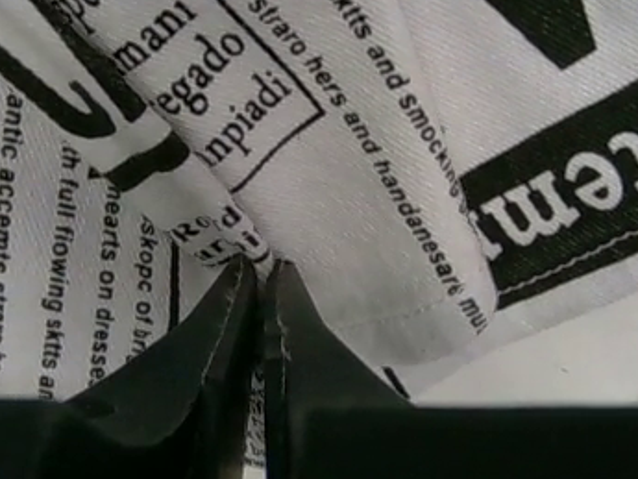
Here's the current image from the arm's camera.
**Question:** Could you estimate how far point (389,100) is from the camera, in inches? Roughly is fine.
**Answer:** roughly 5 in

**Question:** Depth to point (518,296), please. Give it in inches. Roughly is fine.
**Answer:** roughly 6 in

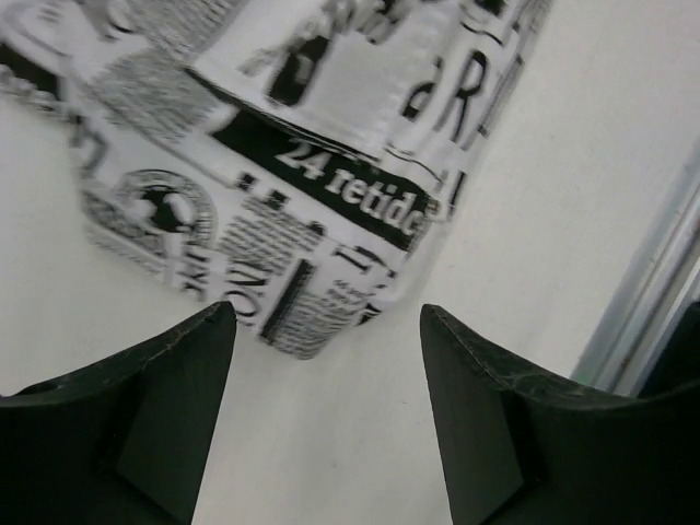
**Question:** Could you estimate how far point (522,308) is from the camera, in inches? Roughly is fine.
**Answer:** roughly 11 in

**Question:** Depth to point (681,196), please. Give it in inches. Roughly is fine.
**Answer:** roughly 11 in

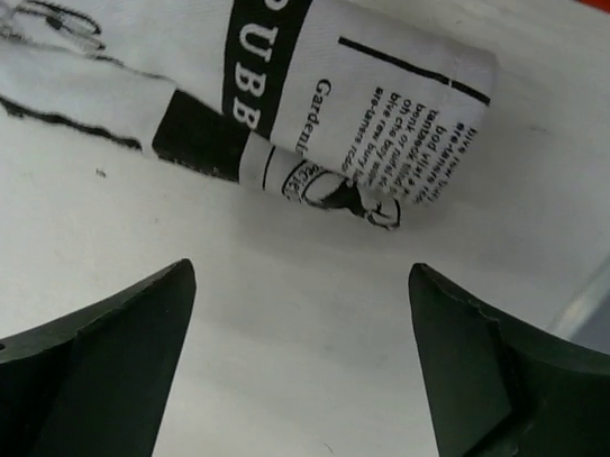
**Question:** Could you estimate how far point (582,137) is from the camera, in inches? Roughly is fine.
**Answer:** roughly 6 in

**Question:** Depth to point (161,225), please. Give it in inches. Roughly is fine.
**Answer:** roughly 7 in

